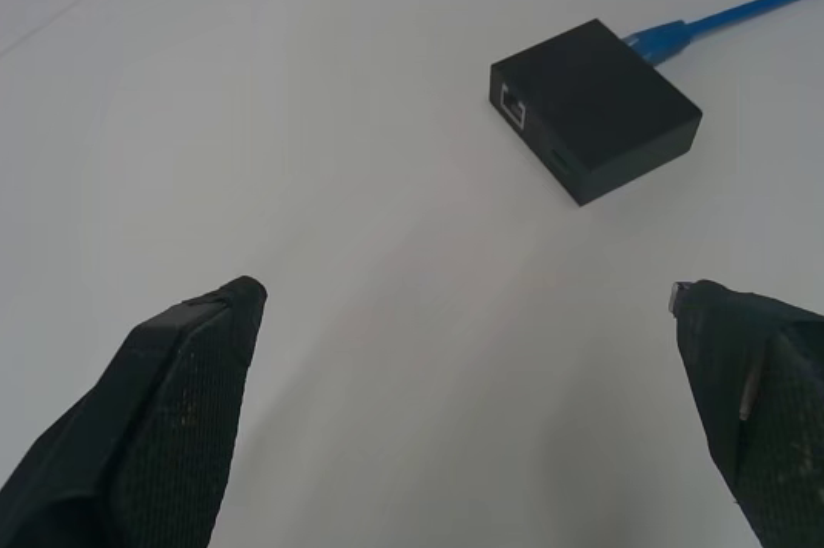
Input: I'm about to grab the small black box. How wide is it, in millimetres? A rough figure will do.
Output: approx. 56mm
